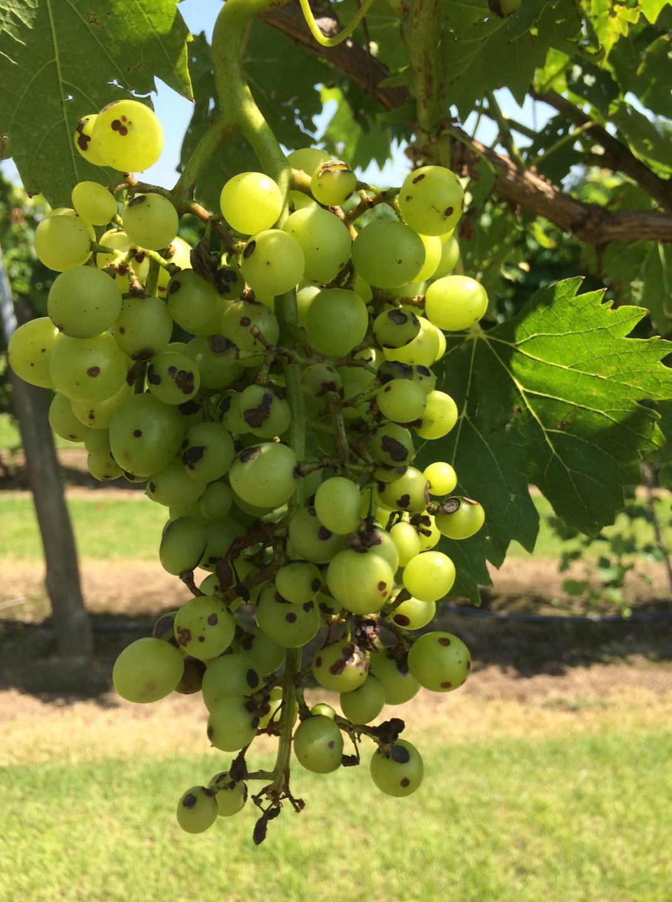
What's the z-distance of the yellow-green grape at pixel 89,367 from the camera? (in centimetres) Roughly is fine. 27
